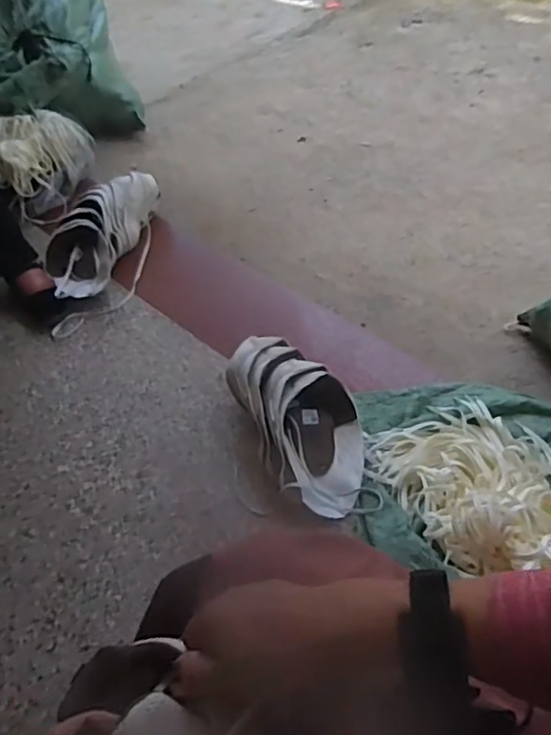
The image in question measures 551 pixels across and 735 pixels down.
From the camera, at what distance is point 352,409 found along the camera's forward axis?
3.352 ft

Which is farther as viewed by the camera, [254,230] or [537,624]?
[254,230]

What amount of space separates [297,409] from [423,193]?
803 mm

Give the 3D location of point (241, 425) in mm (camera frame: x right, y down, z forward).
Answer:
(-63, 96, 1054)

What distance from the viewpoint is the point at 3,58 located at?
172.8cm

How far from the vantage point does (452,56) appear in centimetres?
212.1

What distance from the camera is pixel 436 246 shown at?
1346 millimetres

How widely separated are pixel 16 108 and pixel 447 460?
1554 mm

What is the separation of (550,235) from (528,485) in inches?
29.29

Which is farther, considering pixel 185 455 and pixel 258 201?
pixel 258 201

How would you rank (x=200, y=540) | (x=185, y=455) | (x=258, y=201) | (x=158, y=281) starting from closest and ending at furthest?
(x=200, y=540) → (x=185, y=455) → (x=158, y=281) → (x=258, y=201)

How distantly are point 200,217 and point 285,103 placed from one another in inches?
29.10

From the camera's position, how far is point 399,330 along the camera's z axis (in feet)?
3.932

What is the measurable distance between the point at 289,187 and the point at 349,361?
649mm

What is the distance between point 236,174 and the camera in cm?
161.0

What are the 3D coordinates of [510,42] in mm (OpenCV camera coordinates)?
(874, -1220, 2133)

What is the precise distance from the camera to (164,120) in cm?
188.4

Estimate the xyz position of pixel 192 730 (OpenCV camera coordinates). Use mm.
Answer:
(-52, 219, 384)

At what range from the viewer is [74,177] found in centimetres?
162.9

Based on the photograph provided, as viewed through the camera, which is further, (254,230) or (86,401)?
(254,230)

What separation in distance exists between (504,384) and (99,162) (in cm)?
132.9

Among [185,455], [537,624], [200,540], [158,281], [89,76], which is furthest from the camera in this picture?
[89,76]

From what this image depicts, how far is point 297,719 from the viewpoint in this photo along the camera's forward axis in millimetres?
406
